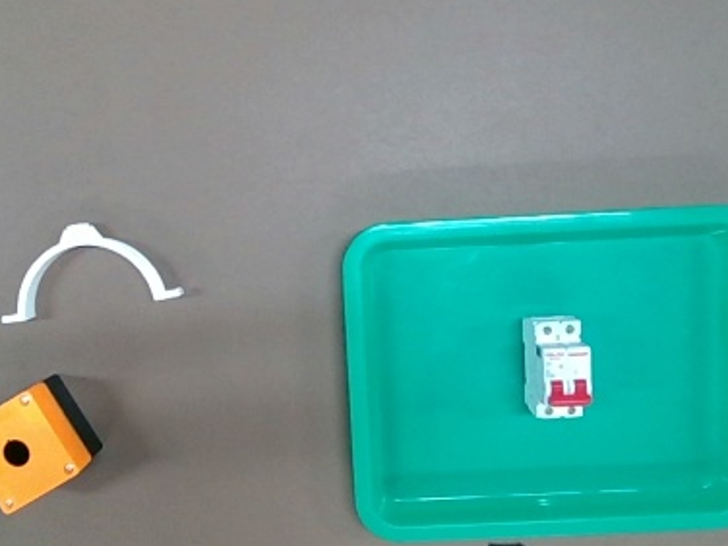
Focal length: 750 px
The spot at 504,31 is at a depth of 604 mm.
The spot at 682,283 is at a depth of 626 mm.
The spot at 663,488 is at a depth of 639 mm.
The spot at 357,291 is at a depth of 600 mm.
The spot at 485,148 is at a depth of 613 mm.
